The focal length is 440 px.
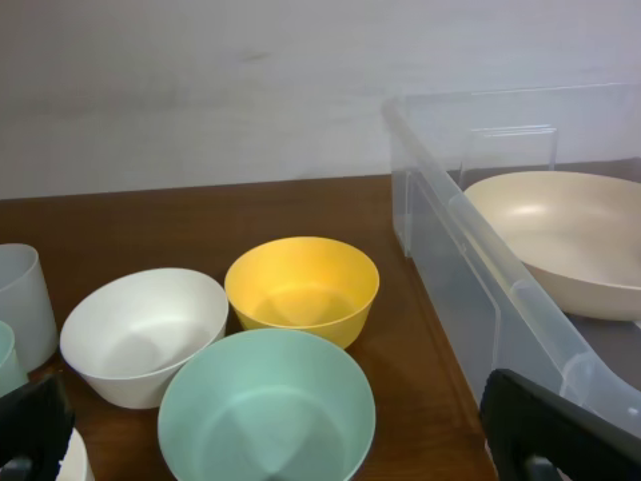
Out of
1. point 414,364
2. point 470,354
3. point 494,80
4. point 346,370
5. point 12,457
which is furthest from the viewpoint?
point 494,80

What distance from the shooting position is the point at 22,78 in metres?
0.516

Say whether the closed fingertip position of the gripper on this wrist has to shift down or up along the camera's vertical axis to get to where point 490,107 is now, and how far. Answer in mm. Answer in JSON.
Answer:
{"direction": "up", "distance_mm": 168}

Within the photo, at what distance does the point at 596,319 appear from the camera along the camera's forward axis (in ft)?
1.165

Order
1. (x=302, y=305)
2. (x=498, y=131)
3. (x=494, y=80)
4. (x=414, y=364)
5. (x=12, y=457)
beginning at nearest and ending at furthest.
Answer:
(x=12, y=457), (x=414, y=364), (x=302, y=305), (x=498, y=131), (x=494, y=80)

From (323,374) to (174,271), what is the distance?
15.3 cm

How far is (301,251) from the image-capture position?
0.388 metres

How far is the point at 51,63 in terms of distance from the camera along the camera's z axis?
511 mm

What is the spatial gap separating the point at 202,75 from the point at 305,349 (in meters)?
0.404

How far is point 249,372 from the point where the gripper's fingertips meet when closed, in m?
0.205

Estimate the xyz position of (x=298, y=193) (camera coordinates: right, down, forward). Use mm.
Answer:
(-31, -64, 585)

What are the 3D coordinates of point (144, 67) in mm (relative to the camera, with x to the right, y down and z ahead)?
(-221, -218, 526)

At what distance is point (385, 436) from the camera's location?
27.3cm

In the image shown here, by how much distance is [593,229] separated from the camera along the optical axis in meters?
0.452

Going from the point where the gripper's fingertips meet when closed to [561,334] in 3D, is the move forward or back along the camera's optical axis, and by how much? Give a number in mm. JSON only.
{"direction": "forward", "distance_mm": 71}

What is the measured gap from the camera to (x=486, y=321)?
0.258 metres

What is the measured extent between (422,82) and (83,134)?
1.494 ft

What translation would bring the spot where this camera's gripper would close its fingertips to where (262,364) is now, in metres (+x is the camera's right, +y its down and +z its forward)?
(-0.030, 0.049, 0.195)

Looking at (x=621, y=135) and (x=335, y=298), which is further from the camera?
(x=621, y=135)

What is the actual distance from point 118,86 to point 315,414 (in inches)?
18.76

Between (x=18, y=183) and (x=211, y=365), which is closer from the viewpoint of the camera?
(x=211, y=365)

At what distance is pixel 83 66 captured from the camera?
0.516m

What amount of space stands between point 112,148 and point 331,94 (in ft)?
1.007

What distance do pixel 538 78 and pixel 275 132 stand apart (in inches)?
13.63

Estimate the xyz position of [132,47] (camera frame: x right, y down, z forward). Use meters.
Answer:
(-0.231, -0.238, 0.512)

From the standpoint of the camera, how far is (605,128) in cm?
47.5

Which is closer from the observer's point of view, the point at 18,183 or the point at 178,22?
the point at 178,22
